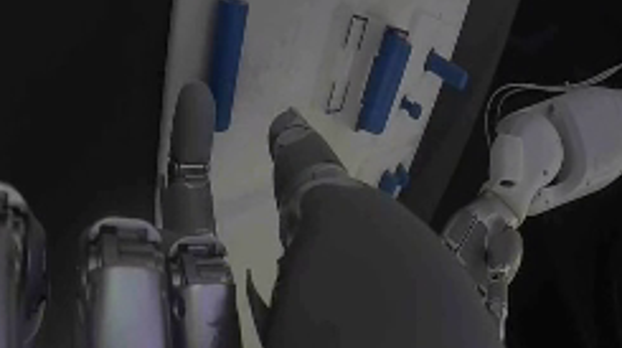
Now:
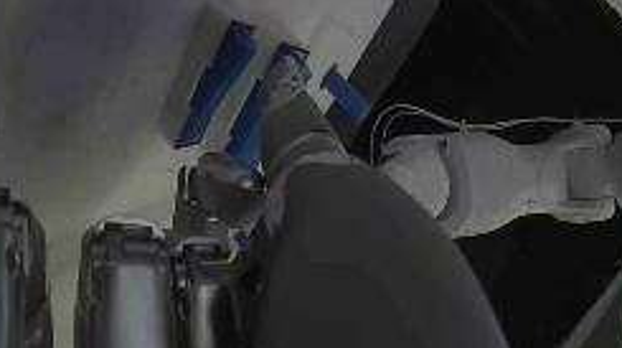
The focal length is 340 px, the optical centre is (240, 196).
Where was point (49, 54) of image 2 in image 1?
[248, 42]
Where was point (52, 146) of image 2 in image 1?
[248, 107]
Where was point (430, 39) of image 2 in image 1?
[529, 21]
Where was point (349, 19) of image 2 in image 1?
[436, 6]
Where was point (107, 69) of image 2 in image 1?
[279, 54]
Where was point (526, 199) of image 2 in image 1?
out of view
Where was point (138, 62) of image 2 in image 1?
[296, 49]
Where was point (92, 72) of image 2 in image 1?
[271, 55]
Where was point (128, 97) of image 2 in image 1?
[291, 75]
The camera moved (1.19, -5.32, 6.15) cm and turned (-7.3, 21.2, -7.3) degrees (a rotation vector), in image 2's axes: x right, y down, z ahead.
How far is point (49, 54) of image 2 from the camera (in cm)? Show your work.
Same point in image 1: (248, 42)
Lens distortion: too large to triangulate
Estimated depth ~ 9.1 cm
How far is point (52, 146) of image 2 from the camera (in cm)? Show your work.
Same point in image 1: (248, 107)
Lens distortion: too large to triangulate
Estimated depth ~ 11.4 cm
